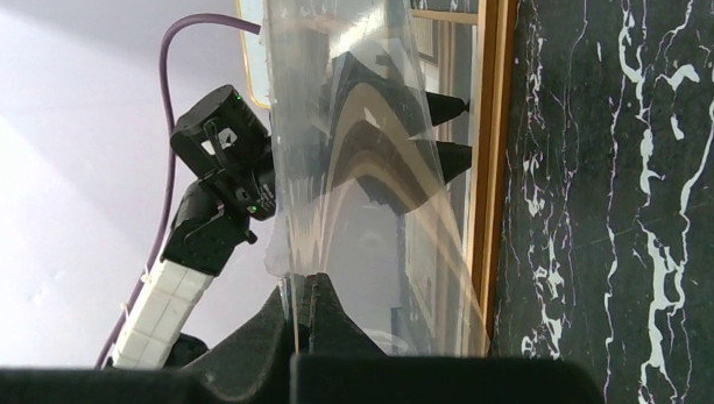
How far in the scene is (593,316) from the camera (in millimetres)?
285

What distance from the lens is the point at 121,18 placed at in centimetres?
87.9

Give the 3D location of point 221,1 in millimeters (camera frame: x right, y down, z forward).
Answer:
(-239, -352, 889)

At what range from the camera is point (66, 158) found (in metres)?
0.918

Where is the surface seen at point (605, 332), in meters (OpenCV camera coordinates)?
(0.133, 0.070, 0.274)

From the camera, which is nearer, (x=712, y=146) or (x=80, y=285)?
(x=712, y=146)

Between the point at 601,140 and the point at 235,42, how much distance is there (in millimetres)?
770

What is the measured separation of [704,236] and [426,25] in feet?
1.426

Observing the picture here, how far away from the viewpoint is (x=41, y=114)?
2.948ft

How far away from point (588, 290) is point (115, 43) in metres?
0.885

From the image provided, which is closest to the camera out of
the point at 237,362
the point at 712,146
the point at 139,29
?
the point at 237,362

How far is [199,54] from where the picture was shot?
0.906 m

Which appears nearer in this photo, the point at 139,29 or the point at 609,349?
the point at 609,349

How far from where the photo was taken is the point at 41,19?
34.09 inches

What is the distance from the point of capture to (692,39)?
204 millimetres

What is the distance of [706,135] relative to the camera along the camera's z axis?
7.85 inches

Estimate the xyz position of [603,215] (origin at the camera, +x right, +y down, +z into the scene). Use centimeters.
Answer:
(12.9, 0.8, 27.0)

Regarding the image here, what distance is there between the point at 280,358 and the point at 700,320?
0.649 ft

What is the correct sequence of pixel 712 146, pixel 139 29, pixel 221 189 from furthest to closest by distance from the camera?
1. pixel 139 29
2. pixel 221 189
3. pixel 712 146

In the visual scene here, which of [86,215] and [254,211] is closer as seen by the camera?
[254,211]

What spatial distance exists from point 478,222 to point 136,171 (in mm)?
732

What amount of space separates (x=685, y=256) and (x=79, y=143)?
0.968m

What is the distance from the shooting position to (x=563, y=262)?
318 mm
